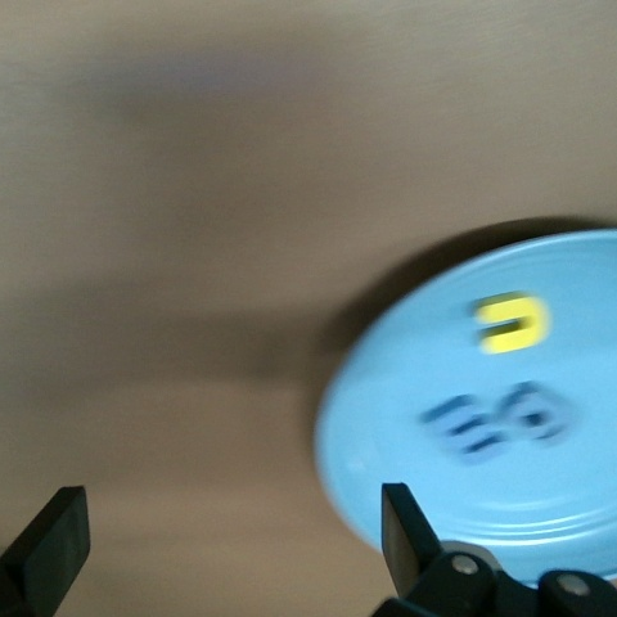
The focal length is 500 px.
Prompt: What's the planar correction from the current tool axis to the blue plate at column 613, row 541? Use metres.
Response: Right: 0.185 m, down: 0.066 m

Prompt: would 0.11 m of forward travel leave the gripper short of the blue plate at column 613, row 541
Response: No

